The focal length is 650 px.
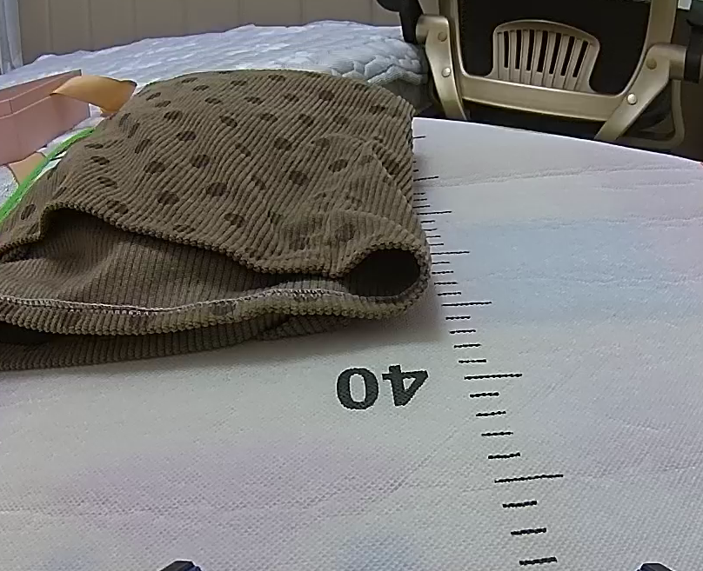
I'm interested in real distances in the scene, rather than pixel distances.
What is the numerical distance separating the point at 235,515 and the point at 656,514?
115 millimetres

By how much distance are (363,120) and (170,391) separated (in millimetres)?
199

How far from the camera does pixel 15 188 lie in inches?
19.87

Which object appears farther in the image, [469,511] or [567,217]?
[567,217]

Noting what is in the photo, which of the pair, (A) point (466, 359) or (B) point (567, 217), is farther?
(B) point (567, 217)

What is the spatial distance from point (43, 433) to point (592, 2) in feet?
3.714

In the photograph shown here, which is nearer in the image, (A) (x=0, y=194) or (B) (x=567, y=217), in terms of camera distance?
(B) (x=567, y=217)

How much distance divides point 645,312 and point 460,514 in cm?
13.5

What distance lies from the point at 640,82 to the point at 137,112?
950 millimetres

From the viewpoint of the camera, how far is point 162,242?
25.0 centimetres

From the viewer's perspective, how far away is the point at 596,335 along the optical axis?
0.761ft

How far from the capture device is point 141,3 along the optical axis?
1.688 meters

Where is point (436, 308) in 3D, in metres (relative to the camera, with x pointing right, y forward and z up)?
(0.033, 0.254, -0.009)

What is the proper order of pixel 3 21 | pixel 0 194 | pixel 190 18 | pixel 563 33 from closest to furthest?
1. pixel 0 194
2. pixel 563 33
3. pixel 190 18
4. pixel 3 21

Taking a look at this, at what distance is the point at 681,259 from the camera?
0.288 meters

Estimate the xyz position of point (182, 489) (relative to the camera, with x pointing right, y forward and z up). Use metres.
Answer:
(-0.050, 0.176, -0.057)

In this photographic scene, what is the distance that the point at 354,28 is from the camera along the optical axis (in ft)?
4.578

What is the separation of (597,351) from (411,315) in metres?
0.072

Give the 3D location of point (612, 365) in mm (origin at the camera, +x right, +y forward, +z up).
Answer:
(92, 215, -26)

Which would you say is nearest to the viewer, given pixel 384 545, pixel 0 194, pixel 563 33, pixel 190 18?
pixel 384 545

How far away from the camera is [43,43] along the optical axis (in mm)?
1869

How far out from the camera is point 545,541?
0.150 metres

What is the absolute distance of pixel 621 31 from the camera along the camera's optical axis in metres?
1.026
